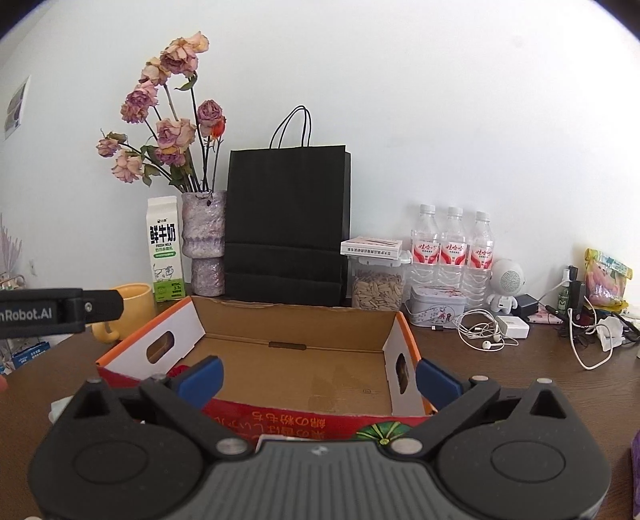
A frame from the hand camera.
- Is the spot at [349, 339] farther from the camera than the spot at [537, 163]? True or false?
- False
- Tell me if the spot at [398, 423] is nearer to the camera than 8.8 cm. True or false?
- False
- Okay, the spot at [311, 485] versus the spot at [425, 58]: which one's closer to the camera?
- The spot at [311, 485]
